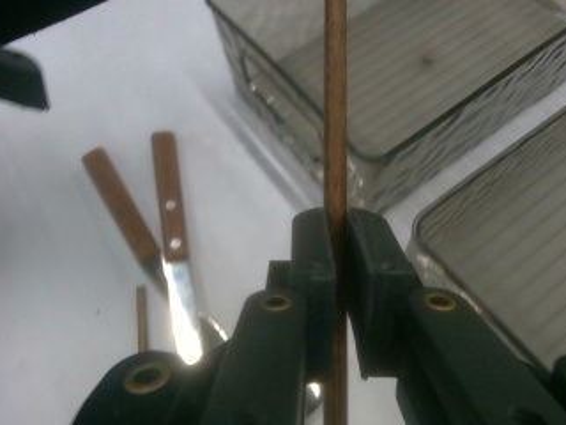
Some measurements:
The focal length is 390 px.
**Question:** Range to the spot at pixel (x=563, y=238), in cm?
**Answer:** Around 21.8 cm

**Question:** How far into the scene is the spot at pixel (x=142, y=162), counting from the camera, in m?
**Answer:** Around 0.275 m

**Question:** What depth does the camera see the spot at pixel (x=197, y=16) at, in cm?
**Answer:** Around 33.3 cm

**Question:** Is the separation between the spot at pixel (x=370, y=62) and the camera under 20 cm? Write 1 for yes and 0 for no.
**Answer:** 0

